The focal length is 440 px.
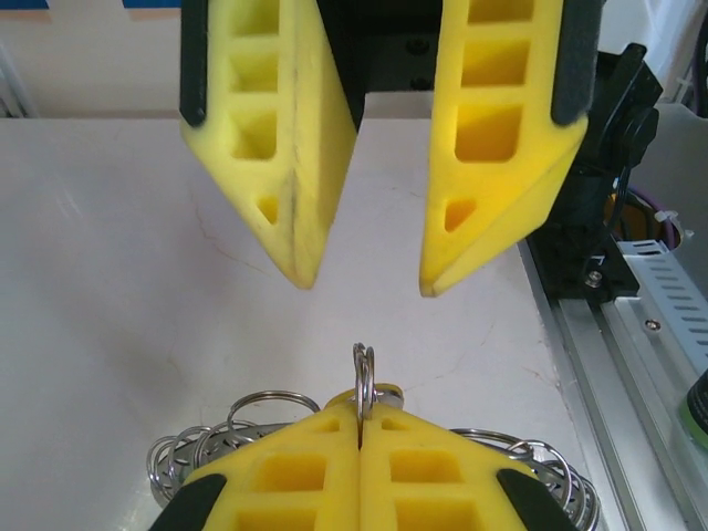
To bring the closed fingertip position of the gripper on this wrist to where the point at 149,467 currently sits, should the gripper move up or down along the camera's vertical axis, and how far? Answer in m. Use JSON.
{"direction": "down", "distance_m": 0.079}

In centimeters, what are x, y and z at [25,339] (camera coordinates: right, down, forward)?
(-24.5, 5.5, 32.0)

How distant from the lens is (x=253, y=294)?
34.9cm

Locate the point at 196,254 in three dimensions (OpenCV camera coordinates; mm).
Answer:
(-142, -9, 389)

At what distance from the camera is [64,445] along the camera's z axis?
257 mm

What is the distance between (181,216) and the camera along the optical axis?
436 mm

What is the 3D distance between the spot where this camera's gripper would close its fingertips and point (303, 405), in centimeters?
19.1

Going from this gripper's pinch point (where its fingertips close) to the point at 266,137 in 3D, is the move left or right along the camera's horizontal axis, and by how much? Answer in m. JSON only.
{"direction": "left", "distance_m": 0.020}

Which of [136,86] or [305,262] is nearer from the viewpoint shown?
[305,262]

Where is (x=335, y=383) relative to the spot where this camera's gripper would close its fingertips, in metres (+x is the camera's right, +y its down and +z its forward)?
(-0.014, 0.043, 0.191)

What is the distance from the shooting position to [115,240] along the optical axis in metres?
0.409

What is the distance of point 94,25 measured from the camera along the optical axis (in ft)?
2.036

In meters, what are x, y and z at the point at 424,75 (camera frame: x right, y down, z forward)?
(0.021, -0.058, 0.132)

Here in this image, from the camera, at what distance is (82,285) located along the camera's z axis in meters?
0.362

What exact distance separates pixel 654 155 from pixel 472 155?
21.23 inches

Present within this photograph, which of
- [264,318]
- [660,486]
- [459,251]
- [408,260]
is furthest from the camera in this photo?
[408,260]

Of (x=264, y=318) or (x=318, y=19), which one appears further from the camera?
(x=264, y=318)

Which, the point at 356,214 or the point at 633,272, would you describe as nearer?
the point at 633,272

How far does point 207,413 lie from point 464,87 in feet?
0.843

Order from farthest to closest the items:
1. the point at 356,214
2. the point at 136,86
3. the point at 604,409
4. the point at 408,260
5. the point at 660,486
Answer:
the point at 136,86 → the point at 356,214 → the point at 408,260 → the point at 604,409 → the point at 660,486

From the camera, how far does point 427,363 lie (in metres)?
0.293

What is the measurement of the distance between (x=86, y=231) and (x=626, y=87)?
0.469 metres

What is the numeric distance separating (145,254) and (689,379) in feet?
1.406

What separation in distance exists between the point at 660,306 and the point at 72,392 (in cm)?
42.3

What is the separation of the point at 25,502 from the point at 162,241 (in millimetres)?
228

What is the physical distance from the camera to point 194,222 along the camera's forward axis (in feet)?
1.396

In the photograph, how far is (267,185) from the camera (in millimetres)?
83
